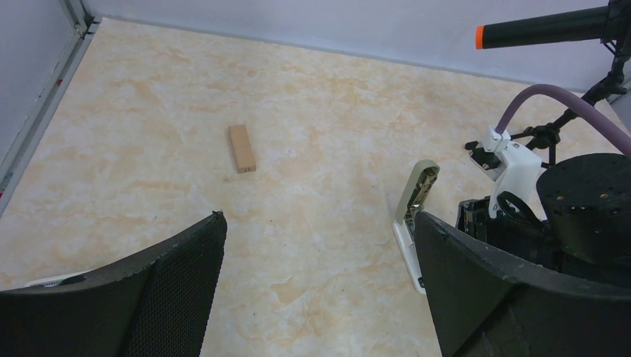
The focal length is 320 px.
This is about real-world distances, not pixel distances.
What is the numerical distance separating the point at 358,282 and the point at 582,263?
0.239 meters

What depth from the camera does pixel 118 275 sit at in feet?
0.247

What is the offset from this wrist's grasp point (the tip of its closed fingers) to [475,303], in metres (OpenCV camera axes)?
(0.044, 0.016, -0.058)

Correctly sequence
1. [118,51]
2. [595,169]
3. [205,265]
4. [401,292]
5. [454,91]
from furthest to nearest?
1. [454,91]
2. [118,51]
3. [401,292]
4. [595,169]
5. [205,265]

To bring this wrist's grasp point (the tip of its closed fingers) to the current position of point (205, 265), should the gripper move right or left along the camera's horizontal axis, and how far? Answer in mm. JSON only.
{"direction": "left", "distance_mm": 43}

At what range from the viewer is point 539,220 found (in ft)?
0.915

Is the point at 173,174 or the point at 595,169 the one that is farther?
the point at 173,174

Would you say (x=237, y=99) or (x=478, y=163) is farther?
(x=237, y=99)

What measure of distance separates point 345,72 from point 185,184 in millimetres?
365

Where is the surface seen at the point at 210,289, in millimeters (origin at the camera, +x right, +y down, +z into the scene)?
(-43, 43, 125)

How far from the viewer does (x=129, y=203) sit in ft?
1.307

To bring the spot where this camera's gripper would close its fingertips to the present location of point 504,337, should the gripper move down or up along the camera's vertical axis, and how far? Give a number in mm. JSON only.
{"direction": "down", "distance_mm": 19}

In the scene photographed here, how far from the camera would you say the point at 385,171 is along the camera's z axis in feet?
1.682

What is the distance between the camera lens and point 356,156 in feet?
1.693

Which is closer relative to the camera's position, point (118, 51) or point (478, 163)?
point (478, 163)

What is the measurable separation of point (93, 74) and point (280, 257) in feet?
1.325

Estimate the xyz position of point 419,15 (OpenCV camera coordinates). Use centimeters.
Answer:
(19.1, -31.7, 61.8)

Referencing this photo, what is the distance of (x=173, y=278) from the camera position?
0.093 metres

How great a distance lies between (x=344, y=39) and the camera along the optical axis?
2.151 feet

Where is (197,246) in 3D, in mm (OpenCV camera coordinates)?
(-43, 24, 112)

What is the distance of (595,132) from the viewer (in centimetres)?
69.7

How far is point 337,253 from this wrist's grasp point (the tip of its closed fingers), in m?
0.286

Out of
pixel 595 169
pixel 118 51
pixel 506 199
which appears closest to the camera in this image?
pixel 595 169

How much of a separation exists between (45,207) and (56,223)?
27 millimetres

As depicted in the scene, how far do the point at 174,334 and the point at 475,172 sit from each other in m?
0.558

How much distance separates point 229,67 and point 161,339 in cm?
54.1

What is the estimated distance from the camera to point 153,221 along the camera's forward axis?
394 mm
